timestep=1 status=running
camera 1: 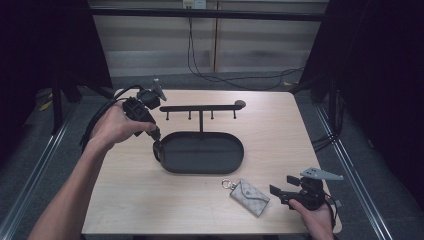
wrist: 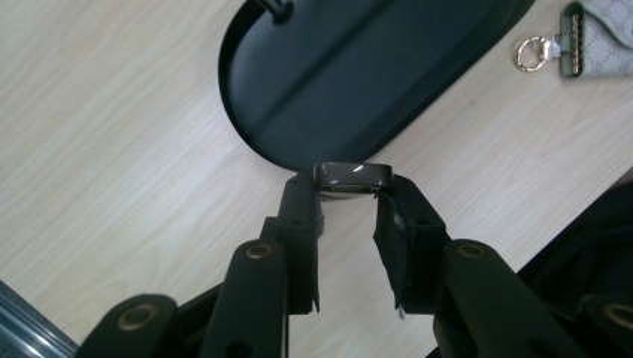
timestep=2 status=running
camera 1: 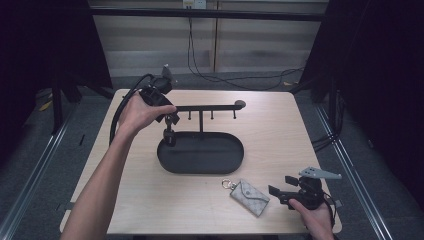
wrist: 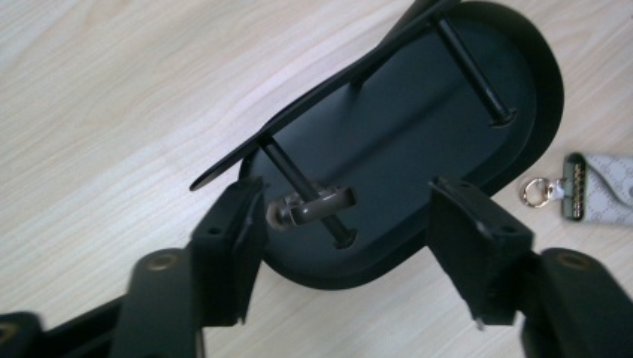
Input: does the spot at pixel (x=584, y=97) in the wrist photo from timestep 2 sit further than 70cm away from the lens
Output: No
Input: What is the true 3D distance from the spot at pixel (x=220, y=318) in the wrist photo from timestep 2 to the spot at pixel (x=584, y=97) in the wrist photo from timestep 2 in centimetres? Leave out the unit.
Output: 37.9
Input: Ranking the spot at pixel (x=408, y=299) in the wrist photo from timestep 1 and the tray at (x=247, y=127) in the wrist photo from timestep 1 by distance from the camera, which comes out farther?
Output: tray at (x=247, y=127) in the wrist photo from timestep 1
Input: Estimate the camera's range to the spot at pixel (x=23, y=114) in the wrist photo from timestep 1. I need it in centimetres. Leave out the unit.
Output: 26.6
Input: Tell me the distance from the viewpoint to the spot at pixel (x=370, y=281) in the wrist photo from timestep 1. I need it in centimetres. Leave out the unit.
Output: 29.9
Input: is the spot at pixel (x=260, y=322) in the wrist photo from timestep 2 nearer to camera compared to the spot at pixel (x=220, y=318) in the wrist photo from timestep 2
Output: No
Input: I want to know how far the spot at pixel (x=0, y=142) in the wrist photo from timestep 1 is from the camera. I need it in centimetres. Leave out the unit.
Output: 26.7
